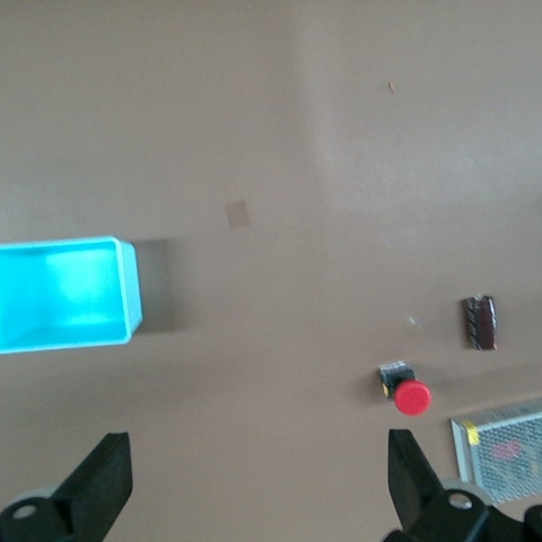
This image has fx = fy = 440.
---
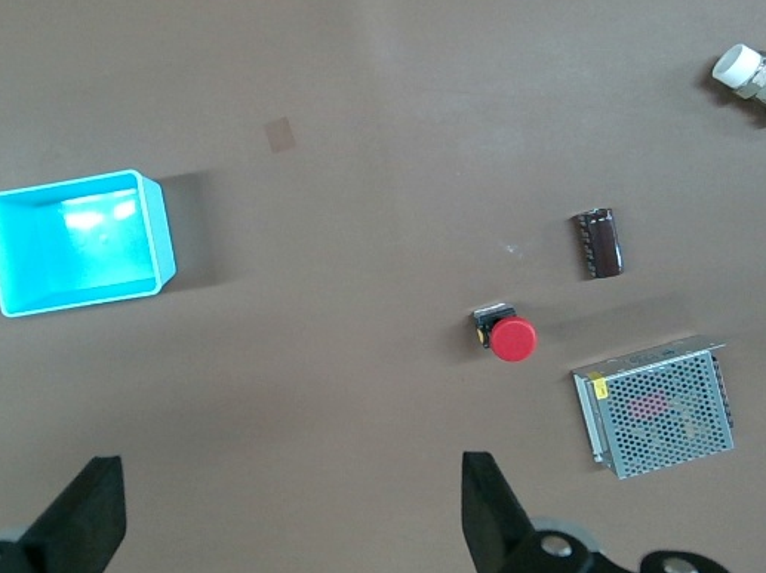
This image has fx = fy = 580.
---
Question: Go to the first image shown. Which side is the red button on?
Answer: right

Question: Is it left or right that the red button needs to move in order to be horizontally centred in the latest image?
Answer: left

